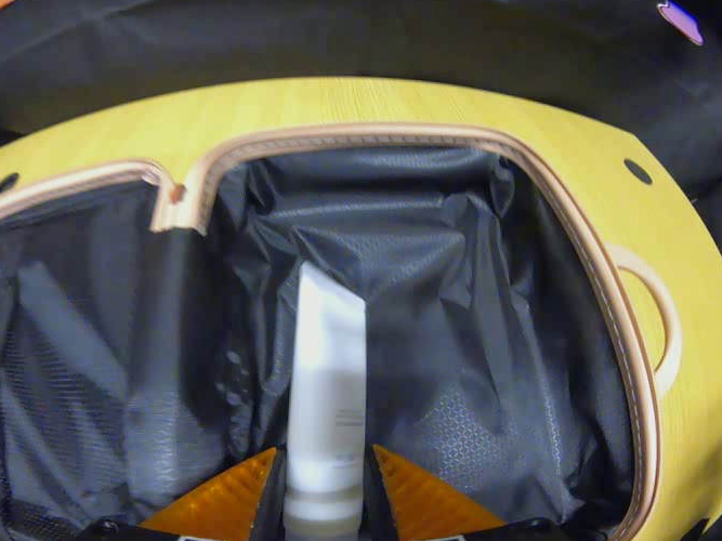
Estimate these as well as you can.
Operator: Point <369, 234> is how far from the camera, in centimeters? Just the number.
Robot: 22.3
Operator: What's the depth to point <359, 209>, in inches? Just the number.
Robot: 9.3
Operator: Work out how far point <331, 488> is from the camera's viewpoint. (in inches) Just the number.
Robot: 4.2
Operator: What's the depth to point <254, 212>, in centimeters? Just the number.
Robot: 21.2
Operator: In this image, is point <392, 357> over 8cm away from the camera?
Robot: yes
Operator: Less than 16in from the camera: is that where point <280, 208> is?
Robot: yes
